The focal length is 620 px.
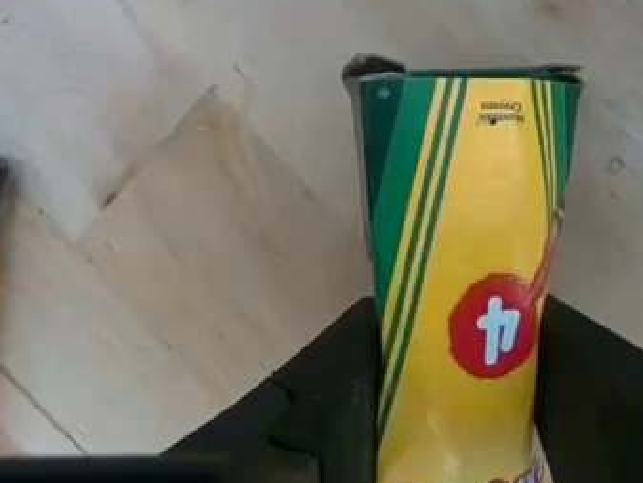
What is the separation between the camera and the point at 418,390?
86mm

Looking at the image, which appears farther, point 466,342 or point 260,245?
point 260,245

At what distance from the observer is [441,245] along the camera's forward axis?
8.3cm

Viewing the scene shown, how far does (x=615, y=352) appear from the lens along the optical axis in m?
0.075

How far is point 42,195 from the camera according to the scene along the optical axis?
0.132 m

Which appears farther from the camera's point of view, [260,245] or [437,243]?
[260,245]

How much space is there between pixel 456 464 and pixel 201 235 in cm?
6.5

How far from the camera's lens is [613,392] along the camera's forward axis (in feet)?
0.218

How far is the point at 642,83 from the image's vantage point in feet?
0.314

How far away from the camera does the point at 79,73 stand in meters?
0.124

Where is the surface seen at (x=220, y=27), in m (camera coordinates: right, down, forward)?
(-0.018, -0.039, 0.114)

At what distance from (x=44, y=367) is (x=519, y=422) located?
0.102 meters

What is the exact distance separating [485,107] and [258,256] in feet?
0.187

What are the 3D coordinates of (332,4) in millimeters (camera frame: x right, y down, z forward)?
(2, -41, 108)

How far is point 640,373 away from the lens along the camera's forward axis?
0.070 metres

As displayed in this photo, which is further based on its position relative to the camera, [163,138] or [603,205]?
[163,138]

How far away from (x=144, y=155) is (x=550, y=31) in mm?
78

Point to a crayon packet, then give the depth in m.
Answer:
(468, 335), 0.085 m
